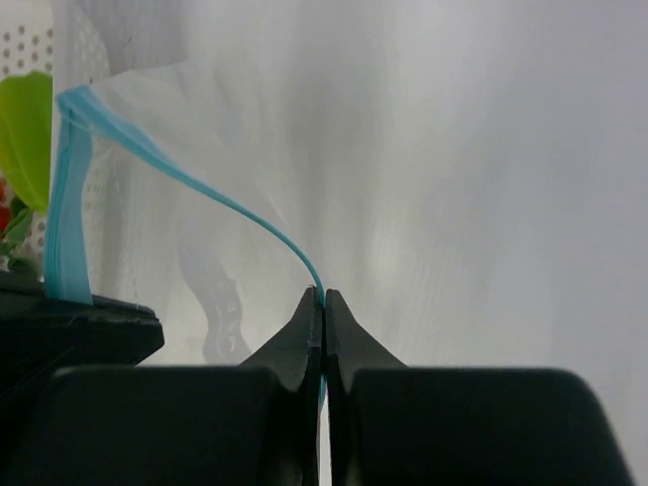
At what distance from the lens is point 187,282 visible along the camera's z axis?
1.016 ft

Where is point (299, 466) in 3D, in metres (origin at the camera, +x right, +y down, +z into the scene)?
(-0.005, 0.035, 0.064)

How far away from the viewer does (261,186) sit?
0.301m

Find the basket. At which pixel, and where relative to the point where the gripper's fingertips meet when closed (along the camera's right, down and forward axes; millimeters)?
[30, 46], offset (-218, -168, 141)

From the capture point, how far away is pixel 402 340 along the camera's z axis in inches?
12.26

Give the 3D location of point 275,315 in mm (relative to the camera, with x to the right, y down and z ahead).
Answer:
(-41, 53, 311)

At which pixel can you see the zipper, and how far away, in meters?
(218, 197), 0.302 meters

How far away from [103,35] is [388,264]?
0.898 feet

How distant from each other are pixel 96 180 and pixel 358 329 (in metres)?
0.267

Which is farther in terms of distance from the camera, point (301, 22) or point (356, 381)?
point (301, 22)

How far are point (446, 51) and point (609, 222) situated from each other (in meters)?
0.179

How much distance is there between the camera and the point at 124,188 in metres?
0.303

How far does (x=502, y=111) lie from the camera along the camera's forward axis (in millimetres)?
293

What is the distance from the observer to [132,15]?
290 mm

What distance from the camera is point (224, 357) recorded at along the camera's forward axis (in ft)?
1.033

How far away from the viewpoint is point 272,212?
30.3 centimetres

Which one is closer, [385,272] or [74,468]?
[74,468]

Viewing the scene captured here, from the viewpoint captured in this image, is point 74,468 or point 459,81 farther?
point 459,81

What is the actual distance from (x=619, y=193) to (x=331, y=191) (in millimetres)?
218
